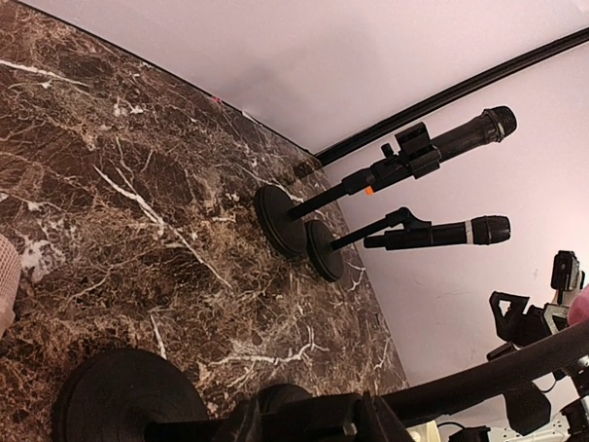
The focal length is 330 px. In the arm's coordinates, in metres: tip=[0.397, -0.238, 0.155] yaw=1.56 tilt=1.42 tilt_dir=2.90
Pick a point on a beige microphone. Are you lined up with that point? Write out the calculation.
Beige microphone: at (14, 270)
Spot straight below the gripper: (111, 434)
Gap right in the picture ≈ -0.088 m
Gap up in the picture ≈ 0.039 m
Picture right, in the arm's axes = (cos(yaw), sin(yaw)) = (cos(1.56), sin(1.56)) = (0.011, 1.000)
Picture up, in the arm's axes = (-sin(yaw), cos(yaw)) = (-1.000, 0.011)
Move = gap right × picture right + gap up × picture up = -0.088 × (0.011, 1.000) + 0.039 × (-1.000, 0.011) = (-0.040, -0.088) m
Target = tip + move = (0.397, -0.238) + (-0.040, -0.088) = (0.357, -0.326) m
Length of the move = √((-0.040)² + (-0.088)²) = 0.097 m
Lined up (within 0.02 m)? 0.097 ≥ 0.02, so no
